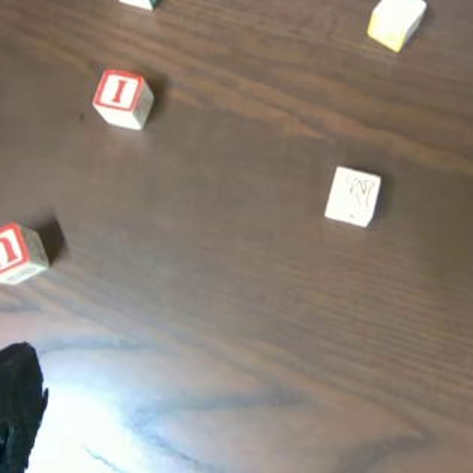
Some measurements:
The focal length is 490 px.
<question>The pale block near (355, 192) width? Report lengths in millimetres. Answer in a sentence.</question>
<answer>It's about 31 millimetres across.</answer>
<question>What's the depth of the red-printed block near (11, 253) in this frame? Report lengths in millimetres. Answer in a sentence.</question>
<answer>That's 320 millimetres.</answer>
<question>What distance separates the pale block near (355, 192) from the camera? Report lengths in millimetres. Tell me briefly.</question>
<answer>Roughly 325 millimetres.</answer>
